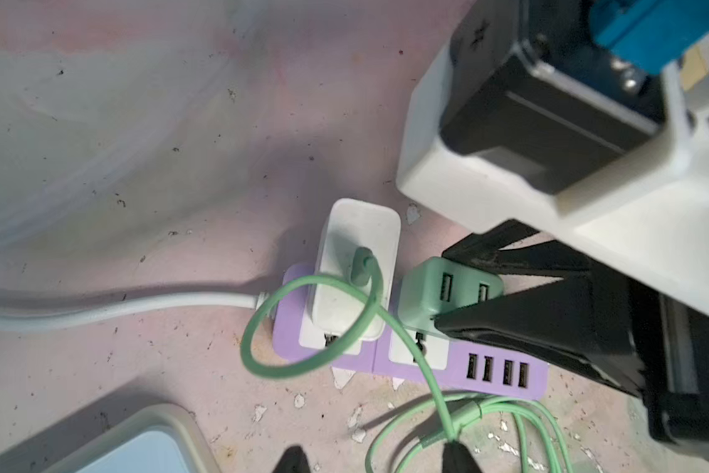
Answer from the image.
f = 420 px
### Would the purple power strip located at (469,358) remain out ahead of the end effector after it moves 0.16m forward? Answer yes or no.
no

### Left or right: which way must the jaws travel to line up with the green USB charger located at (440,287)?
right

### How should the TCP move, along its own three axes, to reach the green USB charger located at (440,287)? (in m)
right by 0.031m, then down by 0.032m, then forward by 0.099m

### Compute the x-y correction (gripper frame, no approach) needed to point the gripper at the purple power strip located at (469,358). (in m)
right by 0.051m, then down by 0.079m

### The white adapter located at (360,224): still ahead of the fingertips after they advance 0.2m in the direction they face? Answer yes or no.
no

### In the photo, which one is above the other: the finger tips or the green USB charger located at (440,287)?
the green USB charger located at (440,287)

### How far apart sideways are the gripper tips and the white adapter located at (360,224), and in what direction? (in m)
left by 0.007m

